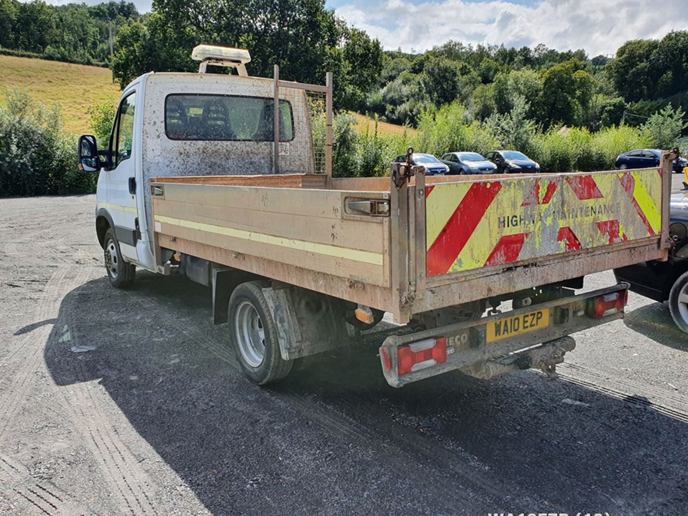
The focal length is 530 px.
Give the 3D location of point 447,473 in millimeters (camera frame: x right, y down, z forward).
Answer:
(583, 1211, 2981)

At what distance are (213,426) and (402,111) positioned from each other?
40668 millimetres

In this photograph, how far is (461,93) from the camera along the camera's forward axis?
202 ft

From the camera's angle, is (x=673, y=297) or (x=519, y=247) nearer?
(x=519, y=247)

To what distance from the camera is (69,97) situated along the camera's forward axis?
13.8 meters

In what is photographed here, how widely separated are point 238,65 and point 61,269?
4.45 m

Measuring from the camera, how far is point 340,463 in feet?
10.2

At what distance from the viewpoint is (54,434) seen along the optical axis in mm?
3400

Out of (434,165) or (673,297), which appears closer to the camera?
(673,297)

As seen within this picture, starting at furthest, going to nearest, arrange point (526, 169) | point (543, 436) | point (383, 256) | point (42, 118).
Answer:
point (526, 169) > point (42, 118) > point (543, 436) > point (383, 256)

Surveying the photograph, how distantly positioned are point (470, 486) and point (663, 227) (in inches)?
98.1

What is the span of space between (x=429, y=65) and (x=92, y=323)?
2608 inches

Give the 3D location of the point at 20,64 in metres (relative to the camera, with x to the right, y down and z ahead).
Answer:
(-1.39, -0.83, 2.29)

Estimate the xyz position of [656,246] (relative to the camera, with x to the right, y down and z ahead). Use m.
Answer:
(2.30, -0.08, 3.96)

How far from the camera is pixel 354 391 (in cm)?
409

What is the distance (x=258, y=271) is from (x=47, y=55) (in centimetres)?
202

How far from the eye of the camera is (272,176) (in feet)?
19.1

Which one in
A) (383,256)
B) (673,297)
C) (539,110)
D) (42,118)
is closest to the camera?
(383,256)

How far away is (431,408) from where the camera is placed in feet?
12.4

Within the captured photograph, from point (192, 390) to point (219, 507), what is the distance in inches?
61.5

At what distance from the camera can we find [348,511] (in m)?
2.69

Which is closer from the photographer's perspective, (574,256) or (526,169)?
(574,256)

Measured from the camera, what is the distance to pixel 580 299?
3816mm
